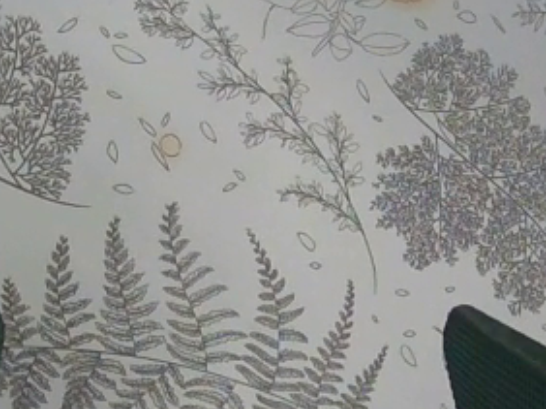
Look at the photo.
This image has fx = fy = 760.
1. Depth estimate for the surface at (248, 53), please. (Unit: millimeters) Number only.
262
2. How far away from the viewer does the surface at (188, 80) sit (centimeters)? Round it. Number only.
25
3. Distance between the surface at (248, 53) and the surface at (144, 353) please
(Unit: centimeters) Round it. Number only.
11
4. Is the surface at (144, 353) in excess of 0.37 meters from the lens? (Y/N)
N
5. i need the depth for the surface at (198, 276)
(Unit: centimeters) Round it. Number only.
25
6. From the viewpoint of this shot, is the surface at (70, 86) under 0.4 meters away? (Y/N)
Y
